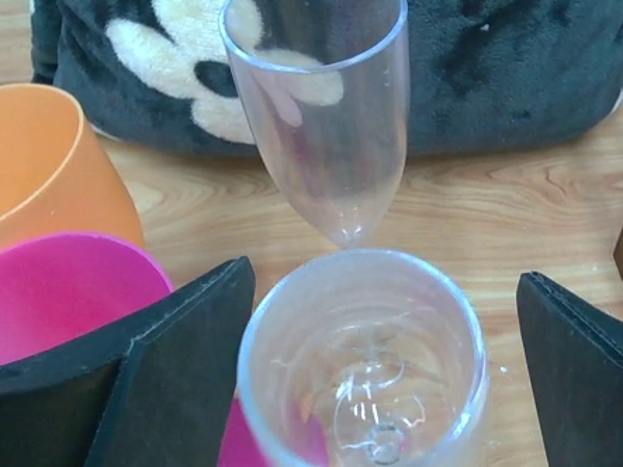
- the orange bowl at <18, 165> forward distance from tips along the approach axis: 7.9cm
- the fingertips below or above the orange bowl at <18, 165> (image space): below
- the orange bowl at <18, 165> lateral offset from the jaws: 15.7cm left
